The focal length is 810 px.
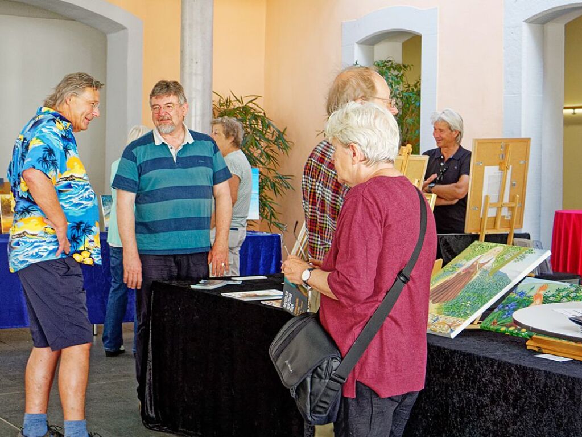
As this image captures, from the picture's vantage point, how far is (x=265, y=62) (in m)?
9.74

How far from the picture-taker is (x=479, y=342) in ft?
7.97

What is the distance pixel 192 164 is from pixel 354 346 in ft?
7.02

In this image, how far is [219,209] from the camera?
13.8 feet

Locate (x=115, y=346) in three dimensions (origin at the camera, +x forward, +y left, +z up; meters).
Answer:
(5.48, 1.19, -0.87)

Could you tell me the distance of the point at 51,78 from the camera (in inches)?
343

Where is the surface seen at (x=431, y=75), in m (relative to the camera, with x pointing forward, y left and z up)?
(7.39, -1.29, 1.31)

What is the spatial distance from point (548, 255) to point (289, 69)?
7.02 meters

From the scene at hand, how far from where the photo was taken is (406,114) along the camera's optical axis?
8.16 metres

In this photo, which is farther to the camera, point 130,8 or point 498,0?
point 130,8

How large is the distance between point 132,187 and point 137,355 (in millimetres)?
824

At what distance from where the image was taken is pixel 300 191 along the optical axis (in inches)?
361

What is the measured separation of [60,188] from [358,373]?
1827 millimetres

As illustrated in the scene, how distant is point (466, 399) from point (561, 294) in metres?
0.46

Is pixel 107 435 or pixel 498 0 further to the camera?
pixel 498 0

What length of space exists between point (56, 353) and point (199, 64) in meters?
4.19

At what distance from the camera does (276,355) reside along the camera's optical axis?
87.4 inches

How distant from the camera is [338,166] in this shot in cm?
217

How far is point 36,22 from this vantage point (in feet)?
28.2

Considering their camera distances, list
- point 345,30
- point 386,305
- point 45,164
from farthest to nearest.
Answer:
point 345,30 > point 45,164 > point 386,305

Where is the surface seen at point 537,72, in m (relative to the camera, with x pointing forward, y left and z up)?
(6.61, -2.02, 1.19)

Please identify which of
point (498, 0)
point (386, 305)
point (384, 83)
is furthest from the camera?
point (498, 0)

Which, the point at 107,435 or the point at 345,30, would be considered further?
the point at 345,30
